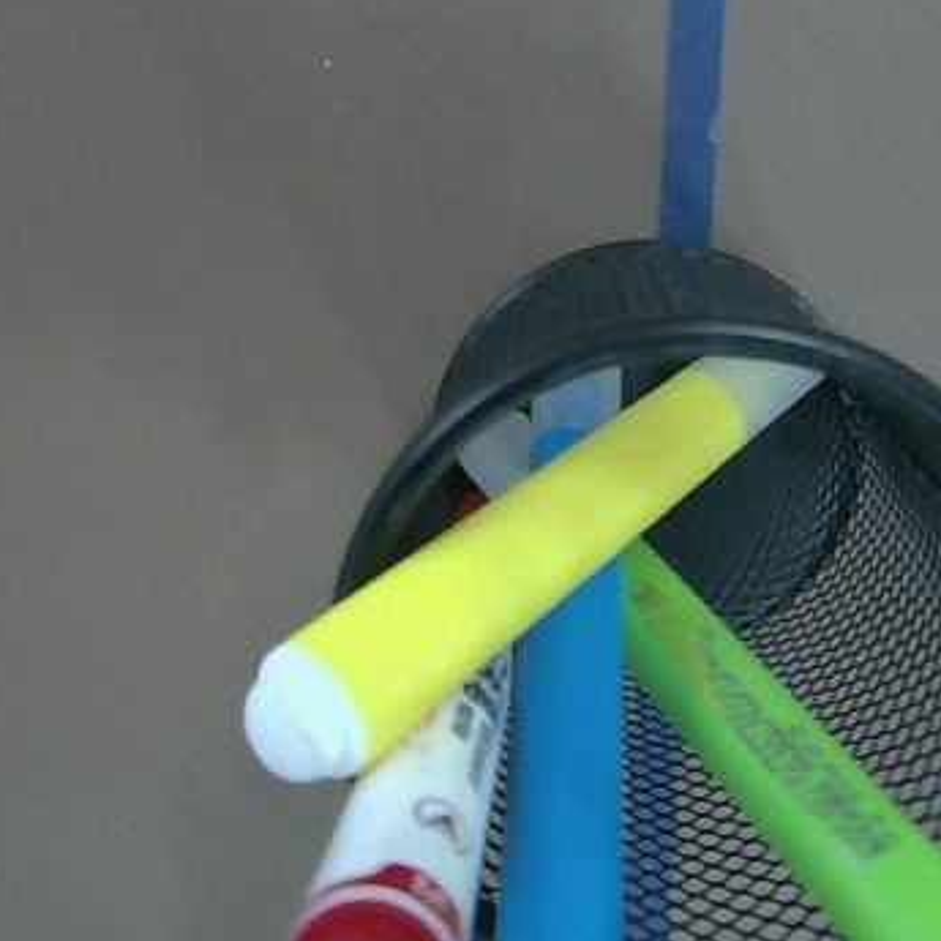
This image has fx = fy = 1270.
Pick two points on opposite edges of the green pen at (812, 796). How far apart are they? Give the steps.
Actual size ≈ 1.5 cm
Edge pixels: (769, 839), (853, 758)
Size in pixels = √((853 - 769)² + (839 - 758)²) = 117 px
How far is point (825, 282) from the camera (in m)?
0.234
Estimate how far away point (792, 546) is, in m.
0.243
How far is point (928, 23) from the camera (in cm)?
22.3
